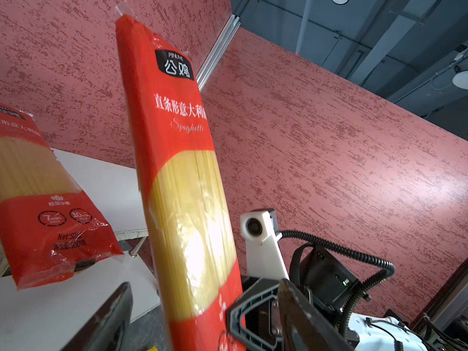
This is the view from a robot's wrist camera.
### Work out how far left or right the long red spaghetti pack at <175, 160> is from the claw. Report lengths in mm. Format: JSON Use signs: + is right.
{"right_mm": -19}

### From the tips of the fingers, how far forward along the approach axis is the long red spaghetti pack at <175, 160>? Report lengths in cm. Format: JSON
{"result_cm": 7.5}

